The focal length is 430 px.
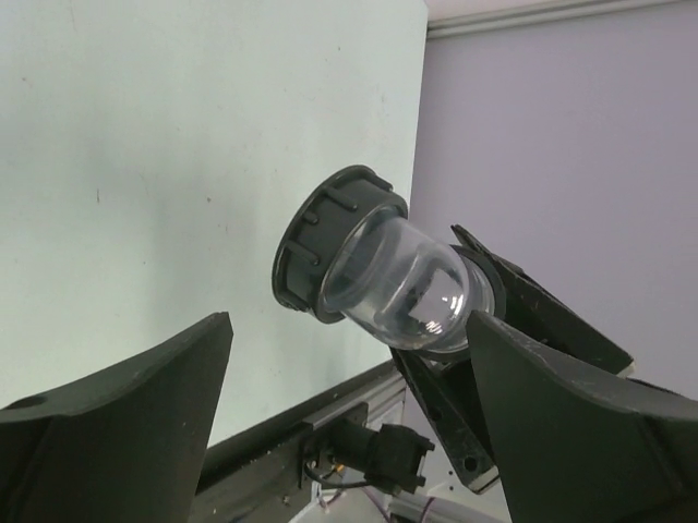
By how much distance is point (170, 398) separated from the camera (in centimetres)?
10.1

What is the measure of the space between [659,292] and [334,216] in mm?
780

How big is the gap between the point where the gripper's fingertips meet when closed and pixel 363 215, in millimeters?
38

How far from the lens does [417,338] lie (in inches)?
6.91

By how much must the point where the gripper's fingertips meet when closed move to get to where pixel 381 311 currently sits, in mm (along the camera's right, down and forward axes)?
(12, -1, 14)

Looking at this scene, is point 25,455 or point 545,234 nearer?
point 25,455

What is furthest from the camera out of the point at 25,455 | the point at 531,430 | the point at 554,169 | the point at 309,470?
the point at 554,169

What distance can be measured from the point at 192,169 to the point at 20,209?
143 mm

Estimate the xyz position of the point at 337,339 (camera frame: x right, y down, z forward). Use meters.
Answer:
(-0.027, 0.110, 0.650)

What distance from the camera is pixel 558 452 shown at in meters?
0.09

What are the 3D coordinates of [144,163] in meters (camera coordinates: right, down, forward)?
(-0.163, -0.080, 0.329)

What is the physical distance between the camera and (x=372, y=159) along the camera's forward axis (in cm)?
69.1

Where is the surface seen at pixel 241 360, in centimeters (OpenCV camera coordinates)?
(-12.1, 9.9, 45.6)

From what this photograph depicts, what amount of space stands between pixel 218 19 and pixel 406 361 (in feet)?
1.11

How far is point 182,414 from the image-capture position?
10.9 cm

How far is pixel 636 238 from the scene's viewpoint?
0.75m

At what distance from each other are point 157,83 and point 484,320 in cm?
32.1

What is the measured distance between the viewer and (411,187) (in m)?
0.85

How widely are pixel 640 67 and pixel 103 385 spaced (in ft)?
3.08

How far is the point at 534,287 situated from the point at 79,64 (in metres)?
0.32

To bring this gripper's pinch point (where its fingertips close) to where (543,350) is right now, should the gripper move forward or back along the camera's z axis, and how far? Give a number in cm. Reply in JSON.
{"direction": "back", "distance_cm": 4.1}

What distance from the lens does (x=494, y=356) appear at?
12.2 centimetres

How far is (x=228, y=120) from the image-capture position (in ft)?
1.33

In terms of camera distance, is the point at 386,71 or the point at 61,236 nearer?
the point at 61,236

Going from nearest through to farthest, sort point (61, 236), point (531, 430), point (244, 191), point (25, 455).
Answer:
1. point (25, 455)
2. point (531, 430)
3. point (61, 236)
4. point (244, 191)

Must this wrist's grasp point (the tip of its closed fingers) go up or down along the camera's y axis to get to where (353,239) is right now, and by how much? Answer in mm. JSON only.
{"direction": "up", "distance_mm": 28}

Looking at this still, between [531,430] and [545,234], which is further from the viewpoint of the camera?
[545,234]
